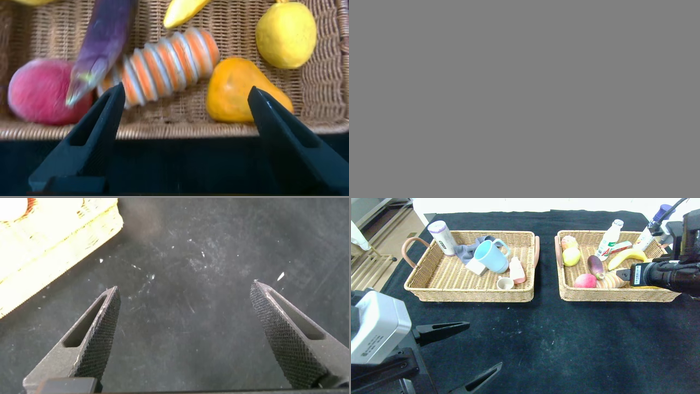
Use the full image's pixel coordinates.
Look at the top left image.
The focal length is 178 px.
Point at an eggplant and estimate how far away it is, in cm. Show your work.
Location: (103, 43)
Endpoints: (82, 46), (117, 58)
Apparent span = sqrt((117 - 82)^2 + (58 - 46)^2) = 37 px
Real span: about 3.1 cm
Distance from the camera = focal length * real span / apparent span = 178 * 3.1 / 37 = 14.9 cm
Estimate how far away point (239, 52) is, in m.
0.253
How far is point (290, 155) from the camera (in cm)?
8.1
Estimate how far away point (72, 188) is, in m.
0.060
